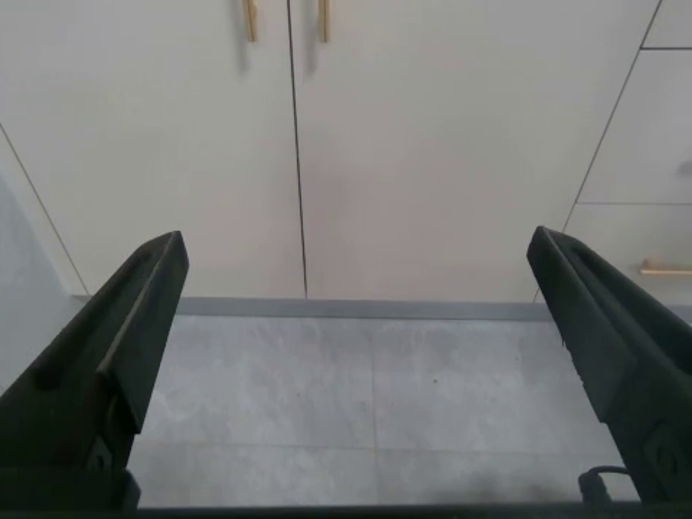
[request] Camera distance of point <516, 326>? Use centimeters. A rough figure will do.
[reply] approx. 98 centimeters
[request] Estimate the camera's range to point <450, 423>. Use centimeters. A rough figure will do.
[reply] approx. 83 centimeters
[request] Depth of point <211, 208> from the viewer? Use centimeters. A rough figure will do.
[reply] approx. 72 centimeters
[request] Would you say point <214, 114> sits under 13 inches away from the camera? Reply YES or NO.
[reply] NO
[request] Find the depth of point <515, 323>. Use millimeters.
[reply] approx. 988 millimeters
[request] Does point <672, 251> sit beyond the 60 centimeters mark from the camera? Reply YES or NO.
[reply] YES
